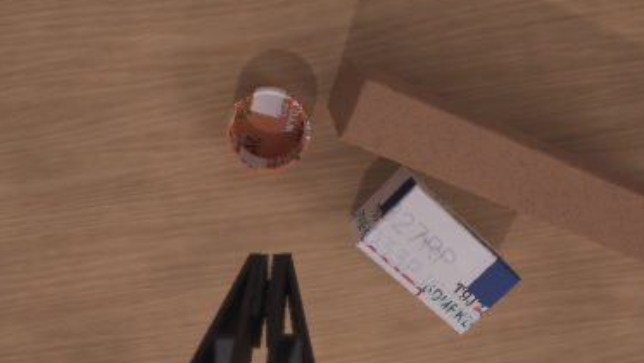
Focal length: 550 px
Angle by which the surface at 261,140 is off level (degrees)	0 degrees
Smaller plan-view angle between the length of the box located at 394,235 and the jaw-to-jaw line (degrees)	43 degrees
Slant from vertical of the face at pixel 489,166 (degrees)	90 degrees
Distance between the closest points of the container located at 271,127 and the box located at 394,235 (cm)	4.0 cm
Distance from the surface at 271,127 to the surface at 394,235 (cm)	6.9 cm
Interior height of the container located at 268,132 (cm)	1.4 cm
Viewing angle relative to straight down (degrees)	20 degrees
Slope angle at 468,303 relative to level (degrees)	0 degrees
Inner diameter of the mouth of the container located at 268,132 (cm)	3.1 cm
